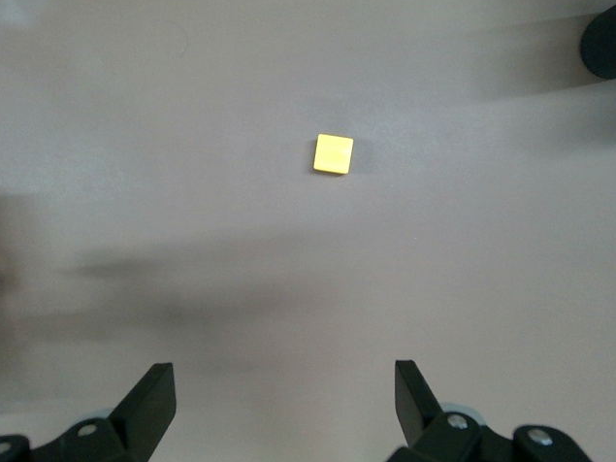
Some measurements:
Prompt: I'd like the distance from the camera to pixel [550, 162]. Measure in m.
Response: 0.557 m

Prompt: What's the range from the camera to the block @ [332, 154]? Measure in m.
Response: 0.527 m

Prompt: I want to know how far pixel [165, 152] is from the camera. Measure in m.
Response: 0.579 m

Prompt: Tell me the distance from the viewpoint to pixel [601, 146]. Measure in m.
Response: 0.551 m

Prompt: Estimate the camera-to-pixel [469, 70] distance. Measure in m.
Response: 0.544 m

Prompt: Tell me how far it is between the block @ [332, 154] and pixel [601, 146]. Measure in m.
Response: 0.404 m

